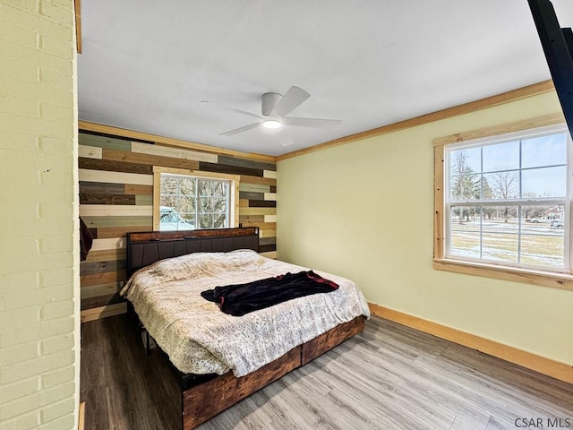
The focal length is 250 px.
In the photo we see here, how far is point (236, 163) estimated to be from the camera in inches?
180

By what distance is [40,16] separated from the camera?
3.07 feet

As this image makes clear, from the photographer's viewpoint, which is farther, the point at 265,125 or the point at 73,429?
the point at 265,125

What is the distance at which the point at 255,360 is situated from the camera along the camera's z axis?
191 centimetres

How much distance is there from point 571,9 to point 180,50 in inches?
95.5

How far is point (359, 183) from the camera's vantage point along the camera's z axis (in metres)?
3.68

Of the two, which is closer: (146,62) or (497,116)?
(146,62)

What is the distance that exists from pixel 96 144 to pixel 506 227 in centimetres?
482

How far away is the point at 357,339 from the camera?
9.30 feet

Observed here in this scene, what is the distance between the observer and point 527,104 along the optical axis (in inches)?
92.0

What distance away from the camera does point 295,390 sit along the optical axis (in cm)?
203

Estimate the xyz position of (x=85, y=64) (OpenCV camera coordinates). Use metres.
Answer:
(-1.53, -1.15, 1.92)

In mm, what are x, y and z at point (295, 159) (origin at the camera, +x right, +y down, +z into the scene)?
(159, -1032, 4746)

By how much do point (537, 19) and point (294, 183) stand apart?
3825 millimetres

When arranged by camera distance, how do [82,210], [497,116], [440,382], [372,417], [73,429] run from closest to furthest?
[73,429] → [372,417] → [440,382] → [497,116] → [82,210]

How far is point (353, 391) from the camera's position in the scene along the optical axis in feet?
6.62

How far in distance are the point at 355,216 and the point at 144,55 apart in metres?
3.03

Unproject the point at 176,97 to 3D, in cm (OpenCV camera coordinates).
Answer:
(-108, -116, 250)

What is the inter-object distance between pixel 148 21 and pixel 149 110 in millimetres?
1481

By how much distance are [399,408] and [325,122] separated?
2.44 m

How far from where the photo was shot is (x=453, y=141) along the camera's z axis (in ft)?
9.13

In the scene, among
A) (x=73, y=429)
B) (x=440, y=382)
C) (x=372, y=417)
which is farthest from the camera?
(x=440, y=382)
